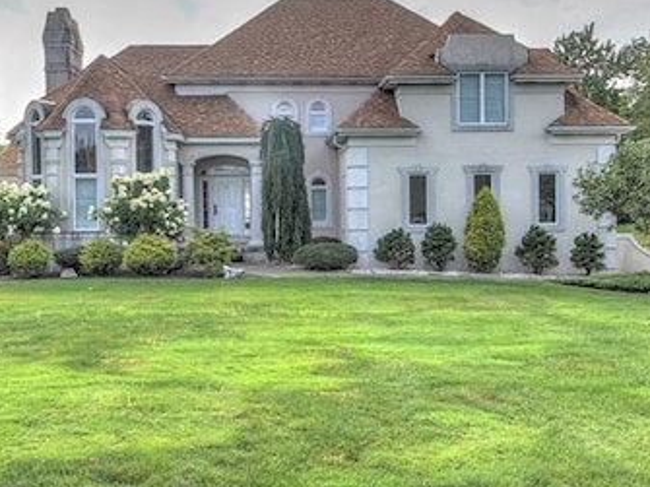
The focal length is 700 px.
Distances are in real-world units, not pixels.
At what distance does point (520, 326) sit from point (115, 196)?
40.6ft

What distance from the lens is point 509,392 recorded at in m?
6.36

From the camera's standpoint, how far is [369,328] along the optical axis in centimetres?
975

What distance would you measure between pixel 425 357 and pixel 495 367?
81 cm

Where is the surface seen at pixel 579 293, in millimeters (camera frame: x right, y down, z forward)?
(5211, 1025, 14604)

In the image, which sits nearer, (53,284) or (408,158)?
(53,284)

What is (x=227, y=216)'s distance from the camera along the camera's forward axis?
77.0ft

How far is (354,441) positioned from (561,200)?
17061 millimetres

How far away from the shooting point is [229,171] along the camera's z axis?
76.9ft

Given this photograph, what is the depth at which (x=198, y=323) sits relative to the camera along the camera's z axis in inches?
395

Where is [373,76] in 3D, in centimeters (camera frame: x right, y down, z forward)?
(158, -548, 2287)

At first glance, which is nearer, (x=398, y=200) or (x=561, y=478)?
(x=561, y=478)

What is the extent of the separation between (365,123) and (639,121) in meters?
23.9

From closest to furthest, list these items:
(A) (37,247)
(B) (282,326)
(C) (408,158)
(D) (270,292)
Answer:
(B) (282,326)
(D) (270,292)
(A) (37,247)
(C) (408,158)

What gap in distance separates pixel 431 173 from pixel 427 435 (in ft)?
51.2

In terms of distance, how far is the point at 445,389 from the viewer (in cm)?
649

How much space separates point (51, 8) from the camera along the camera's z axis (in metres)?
25.9

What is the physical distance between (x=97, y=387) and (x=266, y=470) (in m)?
2.59

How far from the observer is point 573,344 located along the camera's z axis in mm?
8670

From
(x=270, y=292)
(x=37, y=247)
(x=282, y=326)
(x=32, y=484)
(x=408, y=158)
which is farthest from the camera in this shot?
(x=408, y=158)

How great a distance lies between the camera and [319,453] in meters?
4.80

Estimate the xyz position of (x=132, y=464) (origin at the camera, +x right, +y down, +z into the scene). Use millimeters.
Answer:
(-1236, 1417, 4532)
